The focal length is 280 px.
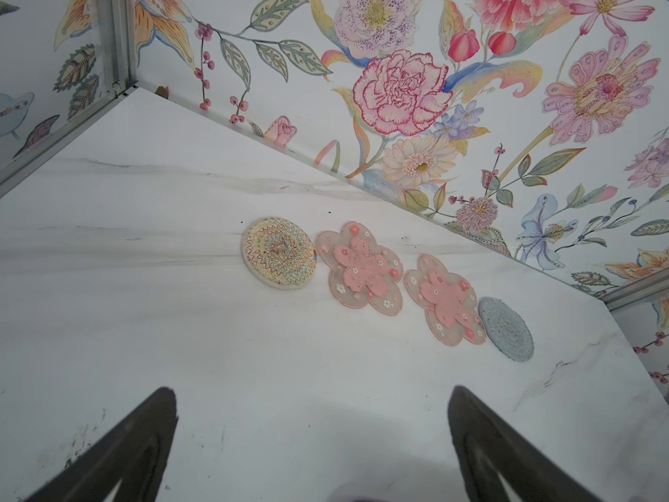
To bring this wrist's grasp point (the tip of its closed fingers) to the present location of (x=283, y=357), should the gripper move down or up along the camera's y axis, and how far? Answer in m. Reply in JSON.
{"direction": "down", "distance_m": 0.057}

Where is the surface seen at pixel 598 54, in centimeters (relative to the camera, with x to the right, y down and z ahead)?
(38.3, -26.8, 43.6)

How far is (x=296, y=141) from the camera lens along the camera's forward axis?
0.54 m

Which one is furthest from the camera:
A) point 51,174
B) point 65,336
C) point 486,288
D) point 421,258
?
point 486,288

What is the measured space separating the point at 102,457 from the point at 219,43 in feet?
1.72

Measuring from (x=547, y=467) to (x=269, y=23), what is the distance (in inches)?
20.56

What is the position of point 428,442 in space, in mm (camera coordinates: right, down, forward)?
(103, 199, 329)

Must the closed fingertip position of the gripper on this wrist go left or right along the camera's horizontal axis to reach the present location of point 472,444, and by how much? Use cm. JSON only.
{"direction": "right", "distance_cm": 4.9}

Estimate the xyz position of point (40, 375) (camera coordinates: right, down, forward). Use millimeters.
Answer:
(-229, 90, 203)

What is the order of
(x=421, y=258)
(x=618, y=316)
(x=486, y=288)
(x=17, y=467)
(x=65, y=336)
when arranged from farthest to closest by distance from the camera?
1. (x=618, y=316)
2. (x=486, y=288)
3. (x=421, y=258)
4. (x=65, y=336)
5. (x=17, y=467)

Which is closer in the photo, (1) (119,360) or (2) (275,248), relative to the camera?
(1) (119,360)

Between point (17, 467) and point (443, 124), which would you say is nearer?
point (17, 467)

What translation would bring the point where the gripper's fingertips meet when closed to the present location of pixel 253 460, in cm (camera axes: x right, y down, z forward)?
(-6.2, 12.0, 14.7)

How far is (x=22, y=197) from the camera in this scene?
26.1cm

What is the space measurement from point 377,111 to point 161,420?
0.52 metres

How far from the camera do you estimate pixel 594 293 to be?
806 millimetres

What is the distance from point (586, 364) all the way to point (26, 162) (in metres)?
0.94

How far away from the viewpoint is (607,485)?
42.0 cm

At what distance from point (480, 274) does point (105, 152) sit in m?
0.64

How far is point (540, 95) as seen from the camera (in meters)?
0.48

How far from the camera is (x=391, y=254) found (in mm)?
481

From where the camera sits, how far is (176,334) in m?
0.26

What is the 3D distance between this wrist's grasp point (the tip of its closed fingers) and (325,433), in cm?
22.1

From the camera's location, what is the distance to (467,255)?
1.942 feet

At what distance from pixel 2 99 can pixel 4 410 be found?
1.048ft

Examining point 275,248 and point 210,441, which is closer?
point 210,441

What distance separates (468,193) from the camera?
613 millimetres
